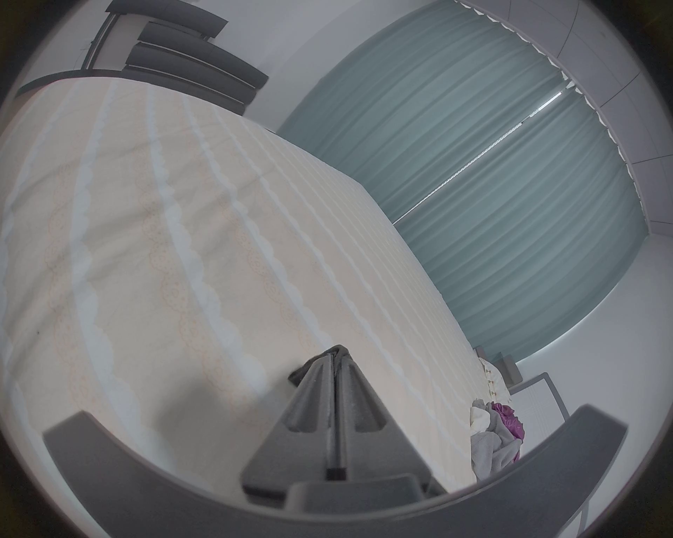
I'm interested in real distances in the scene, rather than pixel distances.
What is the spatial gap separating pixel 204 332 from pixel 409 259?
0.86m

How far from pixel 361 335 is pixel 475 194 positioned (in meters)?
1.45

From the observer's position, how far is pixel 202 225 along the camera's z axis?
13.4 centimetres

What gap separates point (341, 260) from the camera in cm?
28.9

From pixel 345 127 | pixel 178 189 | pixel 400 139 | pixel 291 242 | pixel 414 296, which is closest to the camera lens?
pixel 178 189

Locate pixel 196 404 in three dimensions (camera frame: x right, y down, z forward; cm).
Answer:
(-7.7, 7.5, 7.0)

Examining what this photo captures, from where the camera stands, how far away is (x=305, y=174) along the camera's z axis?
41.8cm

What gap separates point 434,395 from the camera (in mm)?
264

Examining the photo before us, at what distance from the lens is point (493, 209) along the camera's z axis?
1.03m

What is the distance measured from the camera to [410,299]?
18.20 inches

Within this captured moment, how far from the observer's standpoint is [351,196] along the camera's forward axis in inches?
26.77

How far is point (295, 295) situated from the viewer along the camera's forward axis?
176 mm

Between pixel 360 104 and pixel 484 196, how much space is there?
1.29 m

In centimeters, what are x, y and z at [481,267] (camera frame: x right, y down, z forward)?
(110.7, -1.1, 115.7)

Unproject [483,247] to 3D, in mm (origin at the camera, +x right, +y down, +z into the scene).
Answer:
(1100, -160, 1126)

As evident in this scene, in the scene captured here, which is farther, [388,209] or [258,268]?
[388,209]

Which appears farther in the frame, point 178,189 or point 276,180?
point 276,180

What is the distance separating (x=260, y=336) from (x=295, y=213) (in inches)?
7.67

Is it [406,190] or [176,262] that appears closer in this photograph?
[176,262]

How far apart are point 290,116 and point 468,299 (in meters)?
2.47

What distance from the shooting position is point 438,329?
0.52m

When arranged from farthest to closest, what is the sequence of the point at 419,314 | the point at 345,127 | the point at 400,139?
the point at 345,127, the point at 400,139, the point at 419,314

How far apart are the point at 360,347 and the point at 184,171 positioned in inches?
10.99
